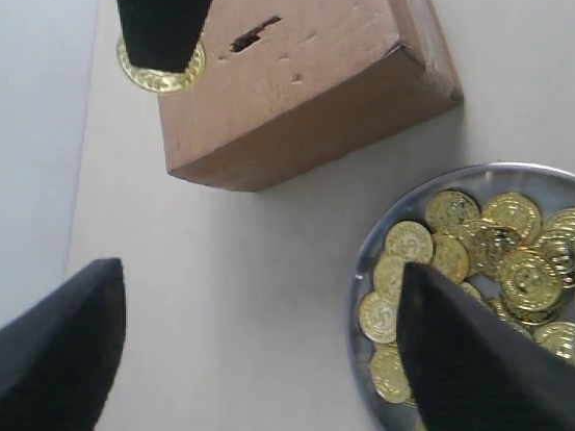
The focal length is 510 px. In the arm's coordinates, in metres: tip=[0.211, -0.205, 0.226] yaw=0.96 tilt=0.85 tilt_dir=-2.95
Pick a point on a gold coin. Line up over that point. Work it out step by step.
Gold coin: pixel (408, 241)
Spot straight below the gripper: (528, 277)
Gap right in the picture: about -0.071 m
Gap up in the picture: about 0.023 m
Picture right, in the arm's axes = (cos(yaw), sin(yaw)) = (cos(0.96), sin(0.96)) = (0.574, 0.819)
Picture up, in the arm's axes = (-sin(yaw), cos(yaw)) = (-0.819, 0.574)
Move = gap right * picture right + gap up * picture up = -0.071 * (0.574, 0.819) + 0.023 * (-0.819, 0.574) = (-0.060, -0.045) m
New position = tip + move = (0.211, -0.205) + (-0.060, -0.045) = (0.151, -0.250) m
Length of the move = sqrt((-0.060)^2 + (-0.045)^2) = 0.075 m
Lined up already (within 0.02 m)? 0.075 >= 0.02, so no
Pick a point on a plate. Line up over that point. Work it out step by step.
Plate: pixel (553, 188)
Spot straight below the gripper: (528, 277)
Gap right in the picture: about 0.018 m
Gap up in the picture: about 0.051 m
Picture right, in the arm's axes = (cos(yaw), sin(yaw)) = (cos(0.96), sin(0.96)) = (0.574, 0.819)
Picture up, in the arm's axes = (-sin(yaw), cos(yaw)) = (-0.819, 0.574)
Move = gap right * picture right + gap up * picture up = 0.018 * (0.574, 0.819) + 0.051 * (-0.819, 0.574) = (-0.031, 0.044) m
New position = tip + move = (0.211, -0.205) + (-0.031, 0.044) = (0.180, -0.161) m
Length of the move = sqrt((-0.031)^2 + 0.044^2) = 0.054 m
Lined up already (within 0.02 m)? 0.054 >= 0.02, so no
